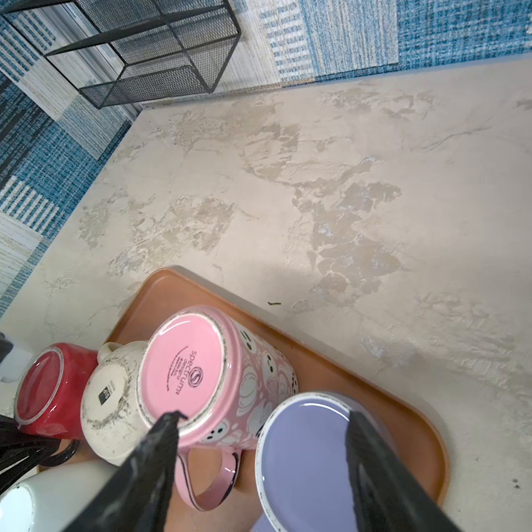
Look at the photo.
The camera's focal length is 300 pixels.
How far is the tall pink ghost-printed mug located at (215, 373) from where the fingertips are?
98 millimetres
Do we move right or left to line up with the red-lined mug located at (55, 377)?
Left
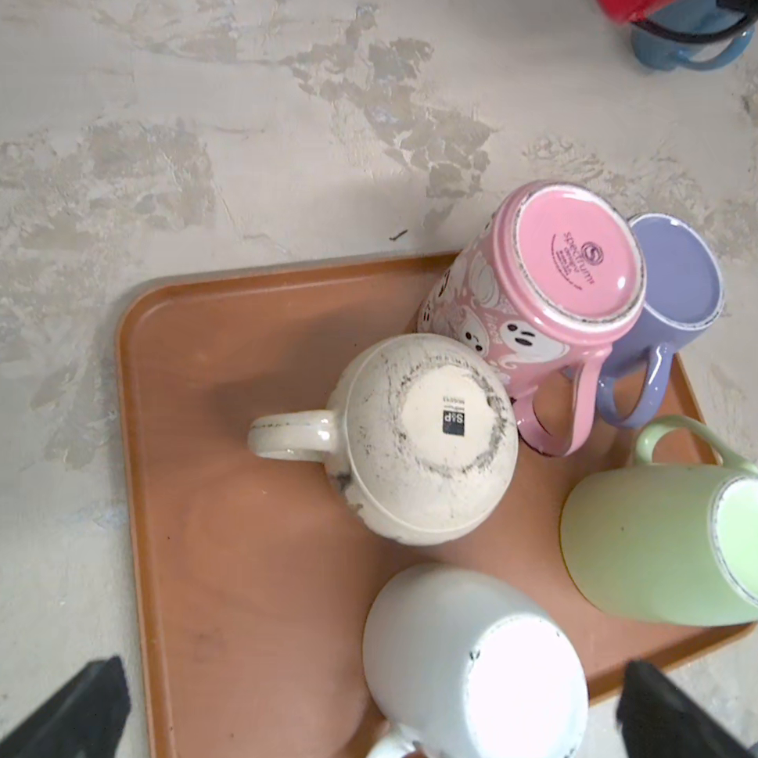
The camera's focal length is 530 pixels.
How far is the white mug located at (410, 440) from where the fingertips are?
142 millimetres
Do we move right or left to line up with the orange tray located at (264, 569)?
Left
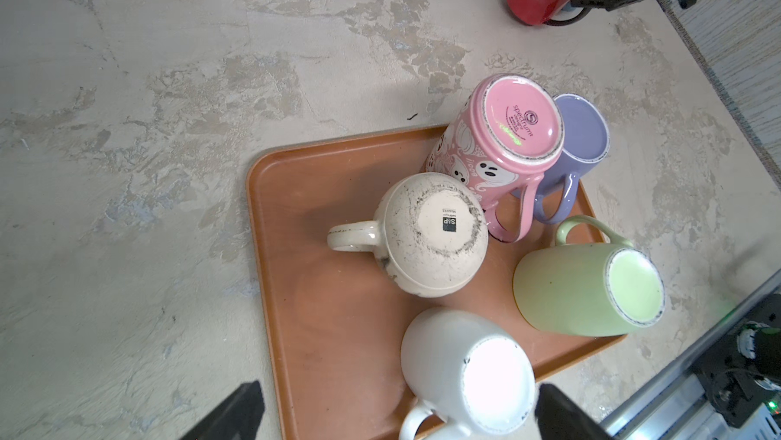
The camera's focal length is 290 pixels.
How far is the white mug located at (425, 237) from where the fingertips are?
127 millimetres
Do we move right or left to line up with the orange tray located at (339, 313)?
Left
